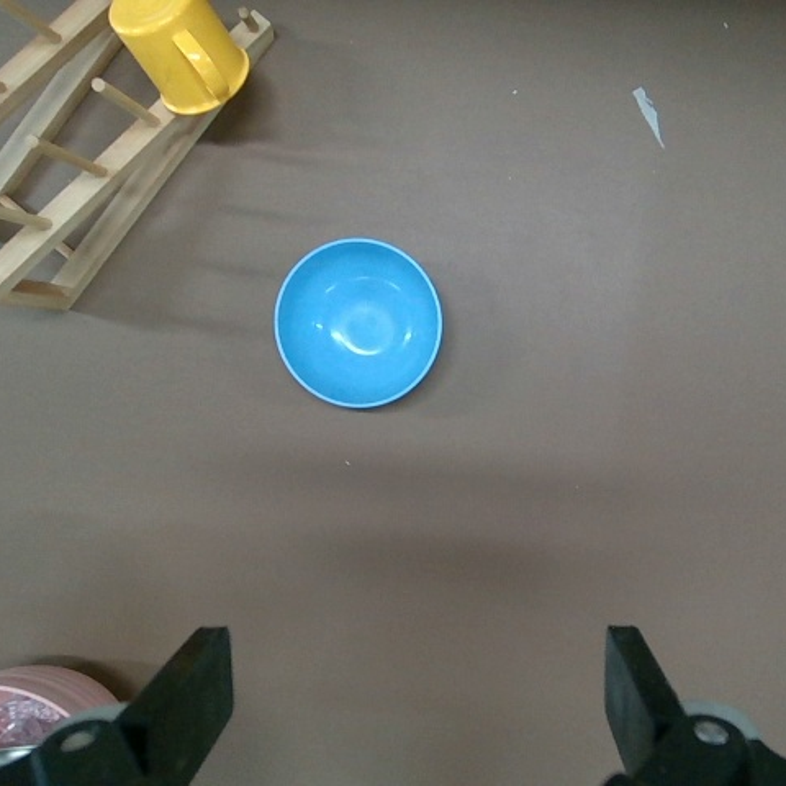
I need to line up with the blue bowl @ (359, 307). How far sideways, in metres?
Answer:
It's 0.077 m left.
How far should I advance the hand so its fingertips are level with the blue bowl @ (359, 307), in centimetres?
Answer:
Something like 39.0 cm.
